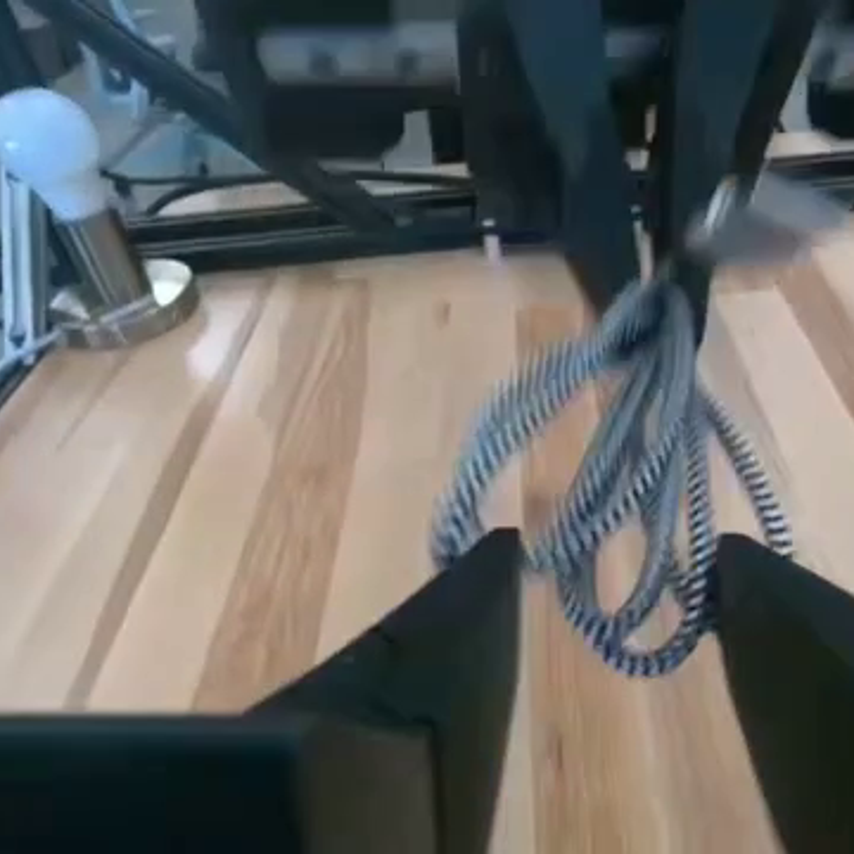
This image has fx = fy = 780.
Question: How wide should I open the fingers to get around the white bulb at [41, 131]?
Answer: 5.7cm or so.

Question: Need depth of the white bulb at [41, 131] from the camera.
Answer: Depth: 46.9cm.

